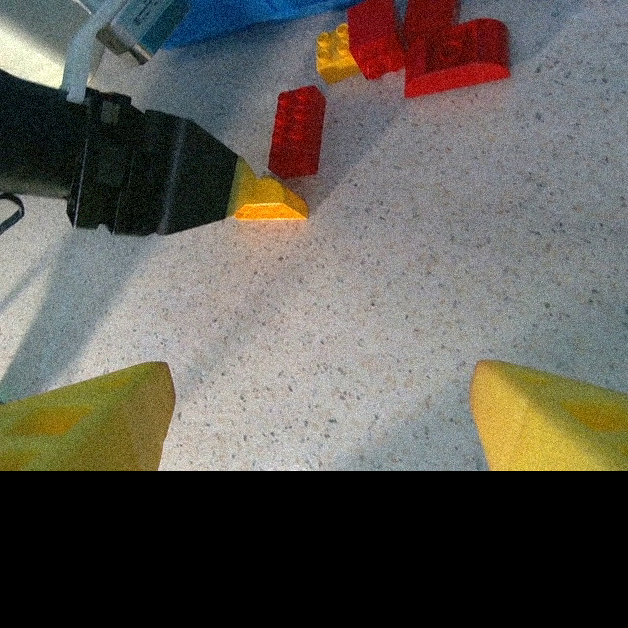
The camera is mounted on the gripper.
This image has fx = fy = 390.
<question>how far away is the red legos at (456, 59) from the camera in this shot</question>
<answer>227 millimeters</answer>
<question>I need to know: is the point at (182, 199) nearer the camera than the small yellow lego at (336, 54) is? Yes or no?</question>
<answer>Yes</answer>
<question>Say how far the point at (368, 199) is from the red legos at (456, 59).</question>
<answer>98 millimeters</answer>
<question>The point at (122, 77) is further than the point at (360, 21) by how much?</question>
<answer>206 millimeters</answer>
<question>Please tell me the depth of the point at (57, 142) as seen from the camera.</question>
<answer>177 millimeters</answer>
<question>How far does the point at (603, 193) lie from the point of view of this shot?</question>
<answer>190 millimeters</answer>
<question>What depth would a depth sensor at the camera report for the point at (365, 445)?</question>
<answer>211 millimeters</answer>
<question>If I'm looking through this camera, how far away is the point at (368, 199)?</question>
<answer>253 millimeters</answer>
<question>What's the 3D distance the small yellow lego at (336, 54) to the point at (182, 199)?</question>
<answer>164 millimeters</answer>
